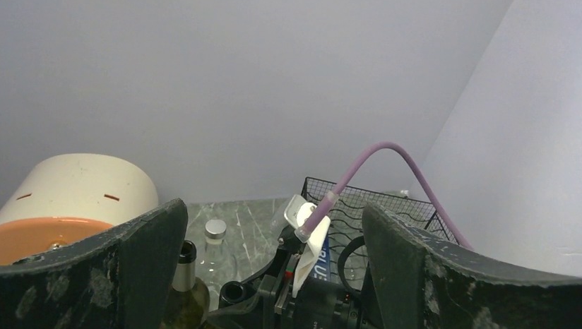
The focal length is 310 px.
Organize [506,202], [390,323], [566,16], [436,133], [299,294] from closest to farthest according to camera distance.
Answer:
[390,323]
[299,294]
[566,16]
[506,202]
[436,133]

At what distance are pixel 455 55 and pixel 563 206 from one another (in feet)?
1.49

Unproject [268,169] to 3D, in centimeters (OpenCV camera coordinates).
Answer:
(-6.2, 1.3, 85.8)

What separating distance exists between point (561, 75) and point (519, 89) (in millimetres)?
88

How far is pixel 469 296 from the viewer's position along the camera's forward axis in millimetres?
63

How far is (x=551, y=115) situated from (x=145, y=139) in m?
0.94

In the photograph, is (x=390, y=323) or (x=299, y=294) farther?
(x=299, y=294)

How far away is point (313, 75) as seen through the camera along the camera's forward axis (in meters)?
0.74

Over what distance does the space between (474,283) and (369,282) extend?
209 mm

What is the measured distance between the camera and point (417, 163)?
1.06 m

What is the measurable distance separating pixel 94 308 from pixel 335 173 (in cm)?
89.7

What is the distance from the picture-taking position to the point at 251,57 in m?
0.67

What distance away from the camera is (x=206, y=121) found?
28.21 inches

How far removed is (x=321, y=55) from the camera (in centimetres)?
71.5

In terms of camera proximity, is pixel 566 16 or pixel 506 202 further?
pixel 506 202

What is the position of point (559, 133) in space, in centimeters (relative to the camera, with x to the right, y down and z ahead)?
(61.4, -7.2, 70.0)

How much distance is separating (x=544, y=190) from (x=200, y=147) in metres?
0.84

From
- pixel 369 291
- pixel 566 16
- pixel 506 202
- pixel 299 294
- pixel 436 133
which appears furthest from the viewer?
pixel 436 133

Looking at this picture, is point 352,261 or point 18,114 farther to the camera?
point 352,261

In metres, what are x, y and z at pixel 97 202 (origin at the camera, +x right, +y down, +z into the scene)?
(-0.288, 0.057, 0.446)

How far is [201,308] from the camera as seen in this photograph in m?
0.42

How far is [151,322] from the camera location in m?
0.11

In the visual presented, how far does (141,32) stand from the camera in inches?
22.51
